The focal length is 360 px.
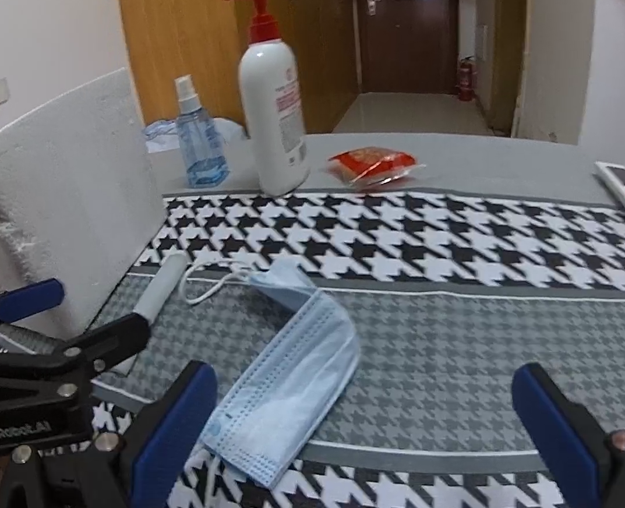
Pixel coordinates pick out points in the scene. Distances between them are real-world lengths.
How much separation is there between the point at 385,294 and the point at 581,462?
6.76 inches

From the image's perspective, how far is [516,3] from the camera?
170.9cm

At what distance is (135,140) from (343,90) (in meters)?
2.98

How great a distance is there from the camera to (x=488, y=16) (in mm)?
2125

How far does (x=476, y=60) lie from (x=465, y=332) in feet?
11.64

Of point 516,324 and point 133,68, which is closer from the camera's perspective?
point 516,324

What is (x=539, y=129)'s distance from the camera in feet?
4.51

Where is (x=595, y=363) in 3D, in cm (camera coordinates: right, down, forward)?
(15.7, 6.3, 14.7)

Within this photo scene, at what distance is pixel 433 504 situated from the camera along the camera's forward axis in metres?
0.12

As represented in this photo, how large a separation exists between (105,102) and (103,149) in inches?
1.45

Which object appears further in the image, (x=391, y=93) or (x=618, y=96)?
(x=391, y=93)

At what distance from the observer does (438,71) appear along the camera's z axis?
317.7 centimetres

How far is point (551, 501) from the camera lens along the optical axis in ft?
0.33

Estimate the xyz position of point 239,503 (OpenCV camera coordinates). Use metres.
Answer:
(-0.038, 0.113, 0.132)

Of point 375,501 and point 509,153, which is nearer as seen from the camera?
point 375,501

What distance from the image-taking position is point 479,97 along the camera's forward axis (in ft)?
9.03

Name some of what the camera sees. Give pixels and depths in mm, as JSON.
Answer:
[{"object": "face mask", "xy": [288, 384], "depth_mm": 162}, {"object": "desk", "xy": [480, 332], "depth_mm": 185}]

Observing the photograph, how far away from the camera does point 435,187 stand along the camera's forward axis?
31.3 centimetres
